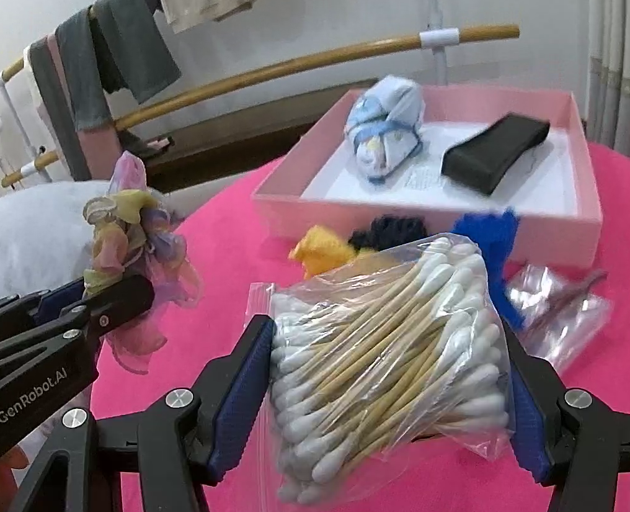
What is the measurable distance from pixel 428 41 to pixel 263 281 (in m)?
1.059

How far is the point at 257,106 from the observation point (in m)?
1.524

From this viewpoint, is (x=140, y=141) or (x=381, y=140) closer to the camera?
(x=381, y=140)

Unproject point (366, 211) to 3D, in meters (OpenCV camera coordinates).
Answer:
(0.038, -0.033, 0.281)

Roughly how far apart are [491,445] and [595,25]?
168.3 centimetres

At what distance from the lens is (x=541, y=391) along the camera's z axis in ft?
0.239

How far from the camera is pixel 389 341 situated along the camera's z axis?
99 mm

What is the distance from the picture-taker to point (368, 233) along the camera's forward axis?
0.273 metres

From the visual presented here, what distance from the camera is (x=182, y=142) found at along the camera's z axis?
1.479 m

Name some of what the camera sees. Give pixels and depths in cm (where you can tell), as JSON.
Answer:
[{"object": "black pouch", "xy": [494, 149], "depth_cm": 31.3}, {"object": "small clear packet", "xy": [559, 317]}, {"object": "pink box", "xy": [588, 173], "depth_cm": 24.0}]

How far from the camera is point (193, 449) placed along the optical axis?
0.070 m

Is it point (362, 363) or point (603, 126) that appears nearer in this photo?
point (362, 363)

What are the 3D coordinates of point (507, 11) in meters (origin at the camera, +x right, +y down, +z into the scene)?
(0.752, -0.996, 1.180)

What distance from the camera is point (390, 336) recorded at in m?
0.100

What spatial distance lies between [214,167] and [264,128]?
9.92 inches

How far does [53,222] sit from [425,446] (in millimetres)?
684

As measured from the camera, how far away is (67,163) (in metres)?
1.365

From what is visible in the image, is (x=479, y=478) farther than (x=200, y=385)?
Yes
